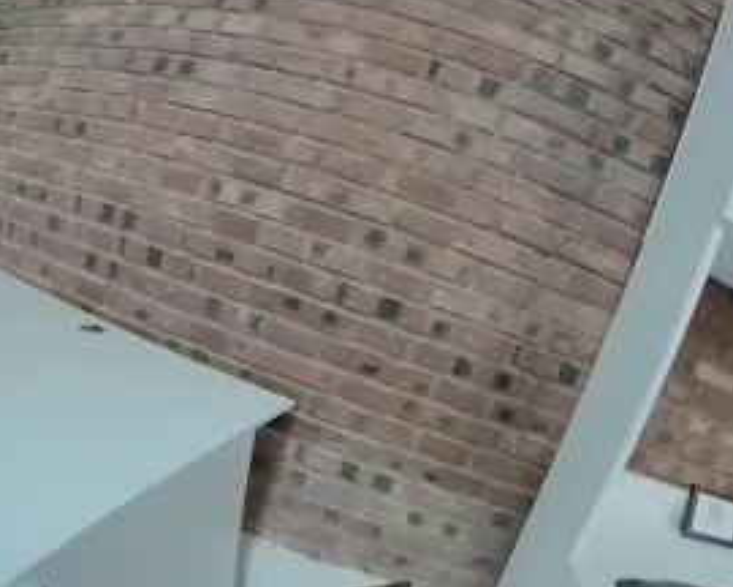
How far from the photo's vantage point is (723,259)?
503 mm

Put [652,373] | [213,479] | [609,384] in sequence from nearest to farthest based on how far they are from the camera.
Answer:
[652,373], [609,384], [213,479]

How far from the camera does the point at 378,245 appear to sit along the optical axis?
837 mm

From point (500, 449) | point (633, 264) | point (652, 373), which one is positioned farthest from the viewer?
point (500, 449)

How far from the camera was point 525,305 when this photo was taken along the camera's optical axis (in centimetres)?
76.2

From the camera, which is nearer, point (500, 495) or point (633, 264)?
point (633, 264)

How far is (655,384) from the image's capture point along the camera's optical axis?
16.60 inches

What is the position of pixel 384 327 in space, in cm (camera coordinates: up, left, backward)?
(-6.7, -3.3, -83.5)

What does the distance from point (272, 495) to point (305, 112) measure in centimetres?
82.9

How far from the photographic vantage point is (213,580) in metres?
0.702

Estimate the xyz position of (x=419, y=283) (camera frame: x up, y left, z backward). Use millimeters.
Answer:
(20, -101, -816)

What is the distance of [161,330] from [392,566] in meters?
0.760

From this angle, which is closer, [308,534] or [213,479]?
[213,479]

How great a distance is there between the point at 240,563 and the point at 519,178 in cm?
109.2

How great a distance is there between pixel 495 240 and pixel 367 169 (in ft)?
0.945

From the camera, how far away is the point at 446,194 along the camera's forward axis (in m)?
0.802

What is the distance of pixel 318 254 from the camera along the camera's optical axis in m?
0.869

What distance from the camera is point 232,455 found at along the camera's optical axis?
0.681 metres

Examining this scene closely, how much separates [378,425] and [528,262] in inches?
17.87

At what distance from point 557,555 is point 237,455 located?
1.855 feet

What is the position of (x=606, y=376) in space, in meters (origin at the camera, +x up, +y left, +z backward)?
(-0.129, -0.389, -0.584)

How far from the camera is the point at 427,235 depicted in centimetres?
81.2

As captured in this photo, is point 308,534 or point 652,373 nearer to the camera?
point 652,373
